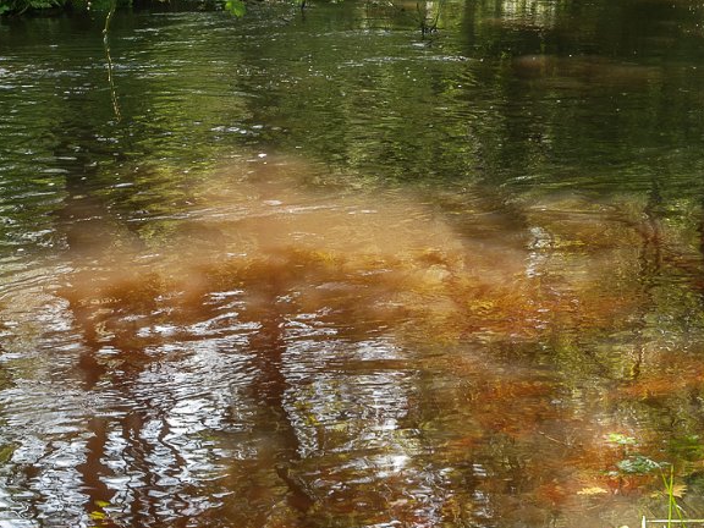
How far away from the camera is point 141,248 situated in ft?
19.7

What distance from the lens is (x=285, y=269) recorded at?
5682mm

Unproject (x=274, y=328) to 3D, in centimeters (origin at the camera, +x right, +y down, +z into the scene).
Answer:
(-39, 32, 493)

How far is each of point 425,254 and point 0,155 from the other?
4.07 metres

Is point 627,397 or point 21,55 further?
point 21,55

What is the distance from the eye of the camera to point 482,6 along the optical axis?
16104 millimetres

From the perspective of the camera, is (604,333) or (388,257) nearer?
(604,333)

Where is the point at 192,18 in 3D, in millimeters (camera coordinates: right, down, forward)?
(-2490, -3825, 15166)

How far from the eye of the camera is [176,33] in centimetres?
1379

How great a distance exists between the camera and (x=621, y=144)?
833 cm

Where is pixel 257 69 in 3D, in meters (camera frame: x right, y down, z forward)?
(-1.10, -2.27, 11.31)

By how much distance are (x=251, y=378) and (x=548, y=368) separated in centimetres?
135

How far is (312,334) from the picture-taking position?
4.86 metres

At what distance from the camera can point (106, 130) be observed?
8822mm

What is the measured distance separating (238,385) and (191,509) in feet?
3.11

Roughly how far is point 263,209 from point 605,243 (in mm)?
2290

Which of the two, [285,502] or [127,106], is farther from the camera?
[127,106]

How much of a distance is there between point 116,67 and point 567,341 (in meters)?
8.19

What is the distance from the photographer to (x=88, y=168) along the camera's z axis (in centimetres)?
774

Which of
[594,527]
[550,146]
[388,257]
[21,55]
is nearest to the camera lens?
[594,527]

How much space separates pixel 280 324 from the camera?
498 centimetres

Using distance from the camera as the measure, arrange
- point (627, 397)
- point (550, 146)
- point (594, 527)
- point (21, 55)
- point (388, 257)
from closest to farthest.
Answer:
point (594, 527) < point (627, 397) < point (388, 257) < point (550, 146) < point (21, 55)

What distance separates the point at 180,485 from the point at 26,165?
4.90m
